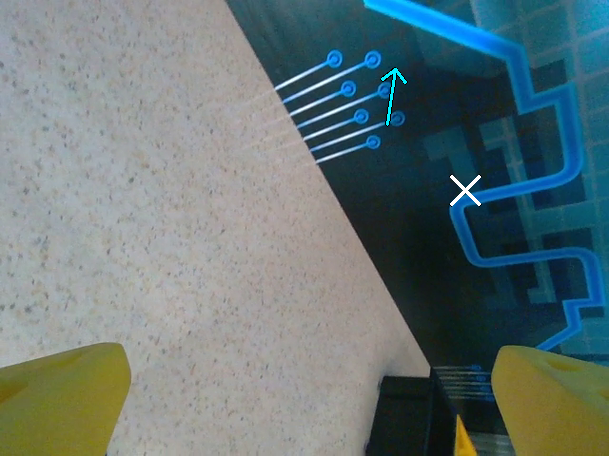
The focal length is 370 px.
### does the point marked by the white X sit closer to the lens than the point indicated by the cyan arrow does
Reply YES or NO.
NO

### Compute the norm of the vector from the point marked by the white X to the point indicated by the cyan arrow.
17.6 centimeters

